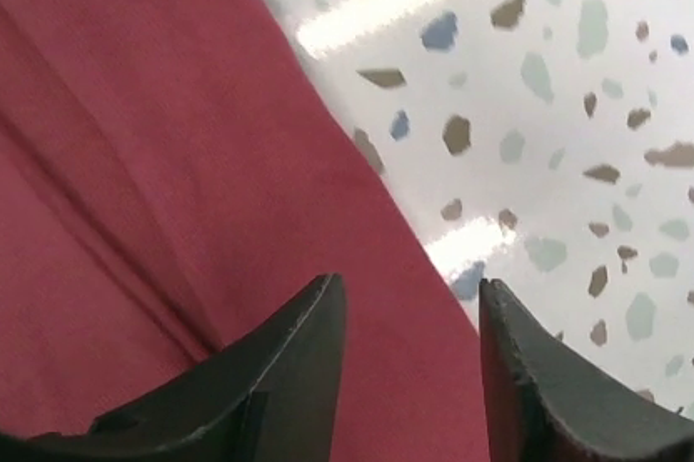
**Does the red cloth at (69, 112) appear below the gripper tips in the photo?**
no

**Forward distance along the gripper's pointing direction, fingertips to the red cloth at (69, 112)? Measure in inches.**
3.2

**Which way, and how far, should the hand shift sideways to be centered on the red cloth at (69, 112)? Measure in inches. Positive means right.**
-4.6

